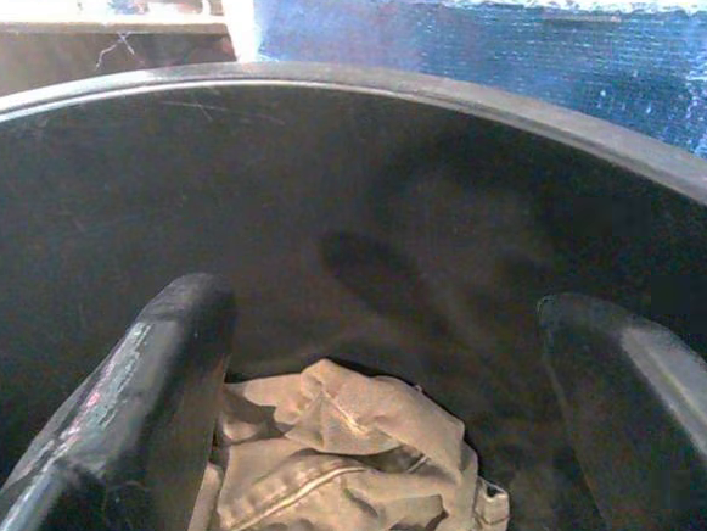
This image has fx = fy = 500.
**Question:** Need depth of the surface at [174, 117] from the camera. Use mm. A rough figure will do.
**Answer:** 151 mm

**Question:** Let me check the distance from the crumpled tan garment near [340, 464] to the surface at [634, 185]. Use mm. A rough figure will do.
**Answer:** 171 mm

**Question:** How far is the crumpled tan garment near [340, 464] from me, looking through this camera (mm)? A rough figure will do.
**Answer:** 224 mm

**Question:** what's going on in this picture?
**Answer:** two dark gripper fingers are reaching into a big black round container with a crumpled tan garment at the bottom.

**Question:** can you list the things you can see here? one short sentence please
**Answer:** there's a tan garment, a black round container, two dark gripper fingers and a blue textured surface behind.

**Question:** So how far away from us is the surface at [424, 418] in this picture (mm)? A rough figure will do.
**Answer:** 227 mm

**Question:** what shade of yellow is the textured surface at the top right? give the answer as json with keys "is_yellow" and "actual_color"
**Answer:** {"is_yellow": false, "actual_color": "blue"}

